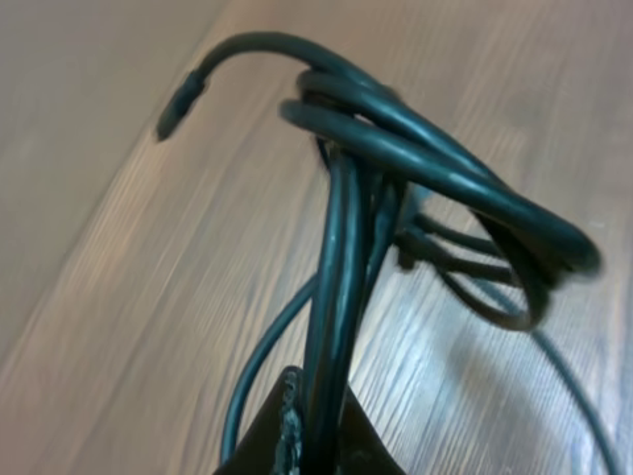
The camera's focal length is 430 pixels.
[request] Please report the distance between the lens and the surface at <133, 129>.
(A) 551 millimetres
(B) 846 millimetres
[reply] A
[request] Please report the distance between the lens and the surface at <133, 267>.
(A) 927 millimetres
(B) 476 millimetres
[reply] B
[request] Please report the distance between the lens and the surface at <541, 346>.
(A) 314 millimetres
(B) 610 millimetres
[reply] A
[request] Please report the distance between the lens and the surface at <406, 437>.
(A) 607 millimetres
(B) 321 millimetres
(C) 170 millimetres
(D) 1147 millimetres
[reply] B
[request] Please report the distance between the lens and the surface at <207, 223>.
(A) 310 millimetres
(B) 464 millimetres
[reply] B
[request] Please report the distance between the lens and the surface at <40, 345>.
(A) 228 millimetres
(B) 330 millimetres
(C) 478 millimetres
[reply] C
